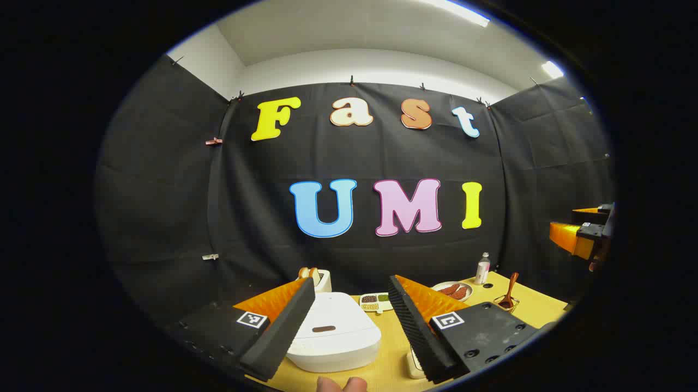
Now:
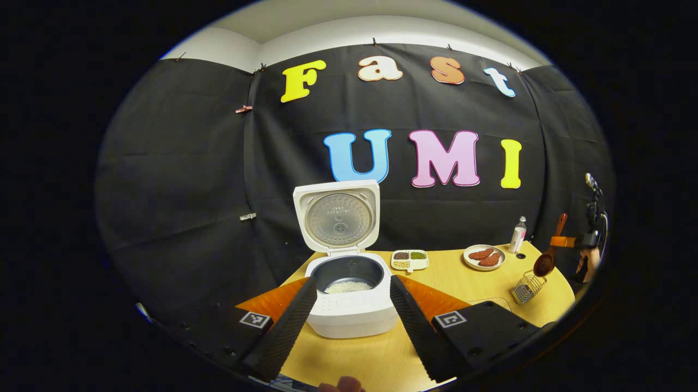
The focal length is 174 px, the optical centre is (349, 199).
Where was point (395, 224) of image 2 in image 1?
[361, 271]
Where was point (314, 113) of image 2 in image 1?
[282, 157]
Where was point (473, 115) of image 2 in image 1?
[437, 161]
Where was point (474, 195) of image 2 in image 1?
[436, 239]
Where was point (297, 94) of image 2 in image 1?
[268, 134]
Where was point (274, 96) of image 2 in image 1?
[245, 132]
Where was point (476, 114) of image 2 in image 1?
[440, 160]
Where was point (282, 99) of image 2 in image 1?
[253, 137]
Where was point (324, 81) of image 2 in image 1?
[296, 122]
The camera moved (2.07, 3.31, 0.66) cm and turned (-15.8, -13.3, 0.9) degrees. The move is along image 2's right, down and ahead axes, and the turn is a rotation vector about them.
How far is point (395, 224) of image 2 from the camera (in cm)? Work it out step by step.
In image 1: (361, 271)
Lens distortion: too large to triangulate
Estimated depth ≈ 82.6 cm
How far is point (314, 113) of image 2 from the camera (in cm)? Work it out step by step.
In image 1: (282, 157)
Lens distortion: too large to triangulate
Estimated depth ≈ 78.0 cm
